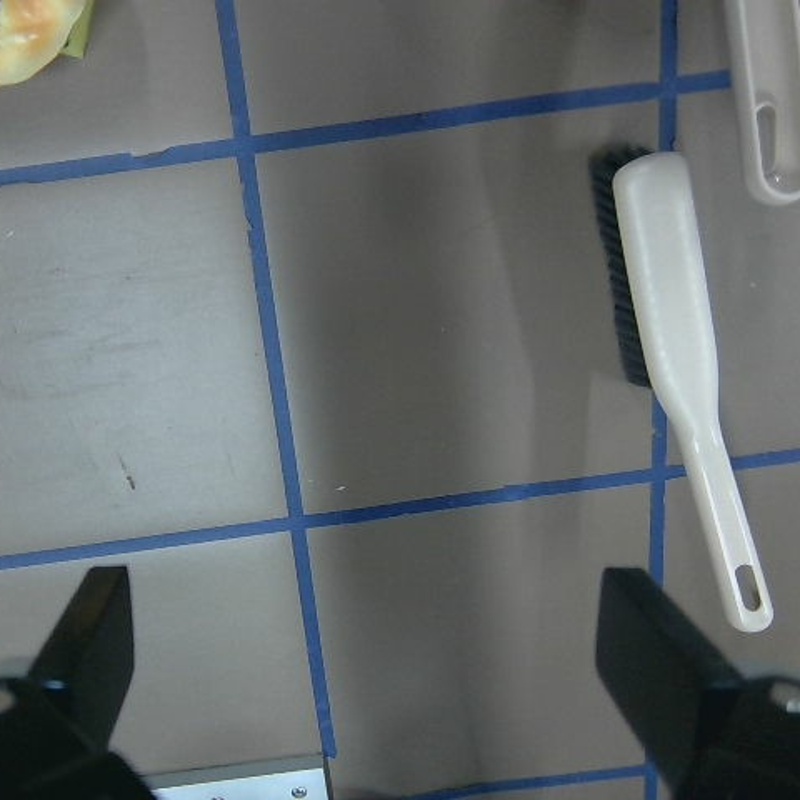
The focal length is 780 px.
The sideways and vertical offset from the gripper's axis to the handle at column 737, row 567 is 8.9 inches to the right and 4.5 inches down.
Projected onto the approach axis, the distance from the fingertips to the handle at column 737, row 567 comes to 10.7 inches.
